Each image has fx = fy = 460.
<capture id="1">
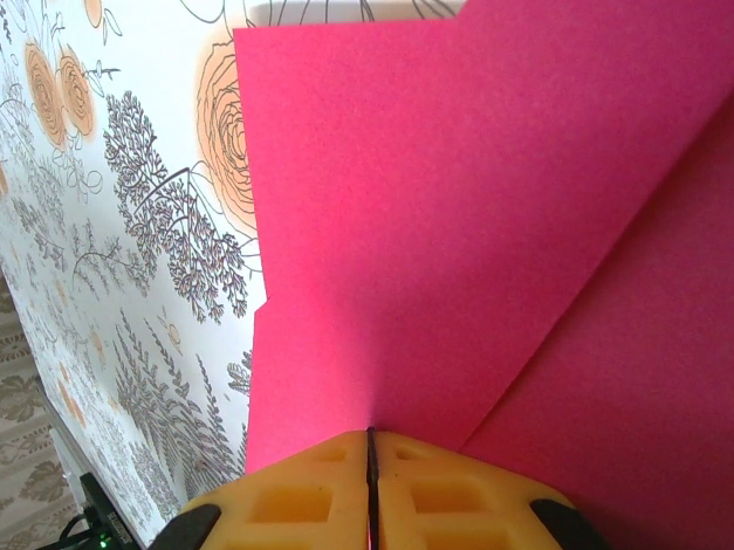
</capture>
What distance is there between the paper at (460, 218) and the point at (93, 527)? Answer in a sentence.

distance from the paper at (460, 218) to the point at (93, 527) is roughly 49.4 cm

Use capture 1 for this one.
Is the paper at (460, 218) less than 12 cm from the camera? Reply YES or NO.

YES

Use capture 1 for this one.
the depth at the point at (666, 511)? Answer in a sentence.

In camera coordinates, the point at (666, 511) has a depth of 5.5 cm.

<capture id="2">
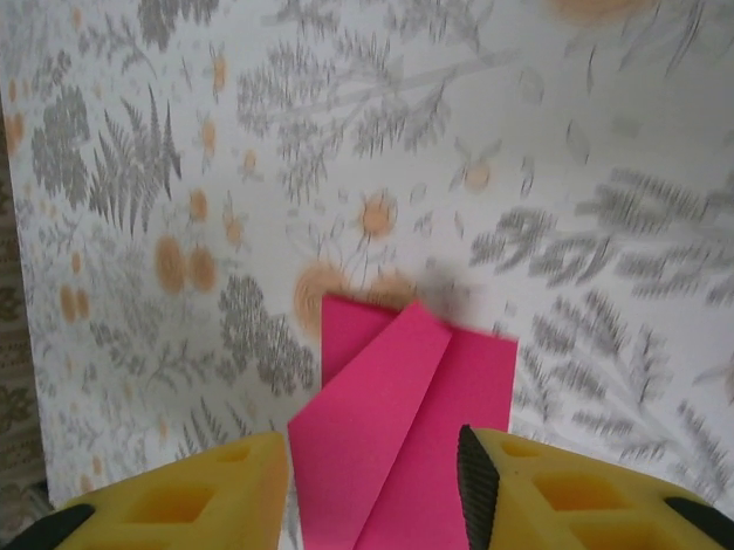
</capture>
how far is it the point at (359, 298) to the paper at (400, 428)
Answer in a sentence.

The point at (359, 298) and the paper at (400, 428) are 5.8 cm apart.

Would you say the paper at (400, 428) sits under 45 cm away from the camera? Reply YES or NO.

YES

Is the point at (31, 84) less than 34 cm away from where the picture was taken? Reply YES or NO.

NO

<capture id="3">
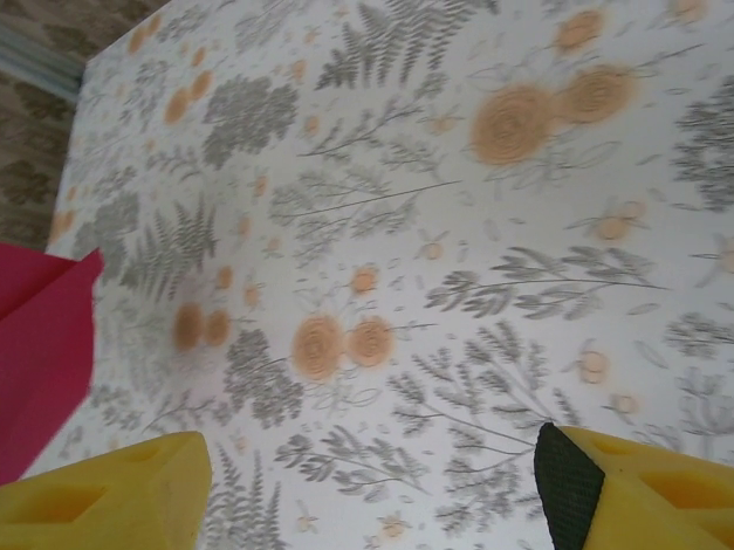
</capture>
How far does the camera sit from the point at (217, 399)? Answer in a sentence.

The estimated depth of the point at (217, 399) from the camera is 33.9 cm.

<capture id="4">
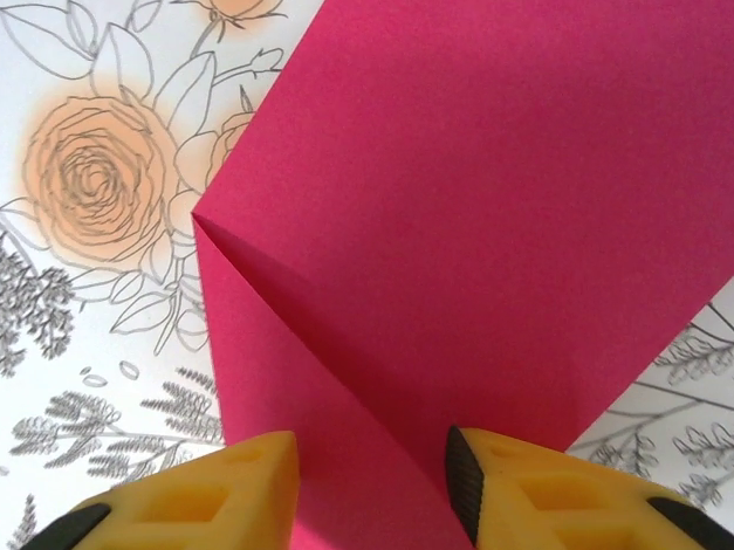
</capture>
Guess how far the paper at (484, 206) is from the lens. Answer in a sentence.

The paper at (484, 206) lies at roughly 9.3 cm from the camera.

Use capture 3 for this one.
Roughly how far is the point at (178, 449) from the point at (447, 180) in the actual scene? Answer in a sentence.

As the crow flies, the point at (178, 449) to the point at (447, 180) is 21.3 cm.

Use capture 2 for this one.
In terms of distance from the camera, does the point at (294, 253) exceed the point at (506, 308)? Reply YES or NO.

YES

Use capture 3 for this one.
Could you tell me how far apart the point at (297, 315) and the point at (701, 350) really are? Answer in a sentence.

The Euclidean distance from the point at (297, 315) to the point at (701, 350) measures 22.1 cm.

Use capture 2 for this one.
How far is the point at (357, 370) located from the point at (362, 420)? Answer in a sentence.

In the real scene, the point at (357, 370) and the point at (362, 420) are separated by 2.3 cm, point to point.

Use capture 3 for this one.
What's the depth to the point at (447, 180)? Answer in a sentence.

Looking through the camera, the point at (447, 180) is about 25.9 cm away.

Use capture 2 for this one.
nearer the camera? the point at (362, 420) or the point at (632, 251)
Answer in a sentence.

Measured from the camera, the closer of the point at (362, 420) and the point at (632, 251) is the point at (632, 251).

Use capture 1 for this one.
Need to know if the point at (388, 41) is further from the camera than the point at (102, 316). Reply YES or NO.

NO

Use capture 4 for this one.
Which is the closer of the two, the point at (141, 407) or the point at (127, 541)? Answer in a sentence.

Of the point at (141, 407) and the point at (127, 541), the lower depth value goes to the point at (127, 541).

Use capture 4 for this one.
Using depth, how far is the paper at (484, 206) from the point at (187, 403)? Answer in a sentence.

The 3D distance between the paper at (484, 206) and the point at (187, 403) comes to 8.4 cm.

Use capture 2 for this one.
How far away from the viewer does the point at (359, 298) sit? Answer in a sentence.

Measured from the camera, the point at (359, 298) is 20.6 cm away.

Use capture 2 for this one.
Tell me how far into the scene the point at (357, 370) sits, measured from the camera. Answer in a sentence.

From where the picture was taken, the point at (357, 370) is about 19.2 cm away.

